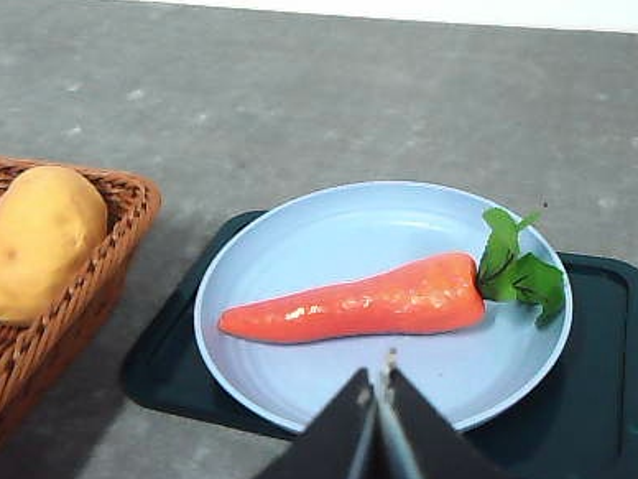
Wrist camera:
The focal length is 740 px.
Depth comparison between point [300, 148] and point [538, 336]: which is farther? Answer in a sentence.
Answer: Of point [300, 148] and point [538, 336], the more remote from the camera is point [300, 148].
Can you see the plate? (Y/N)
Answer: Y
How far does the camera sit from point [441, 178]? Give it in centimeters. Answer in a sentence.
Answer: The depth of point [441, 178] is 52.4 cm.
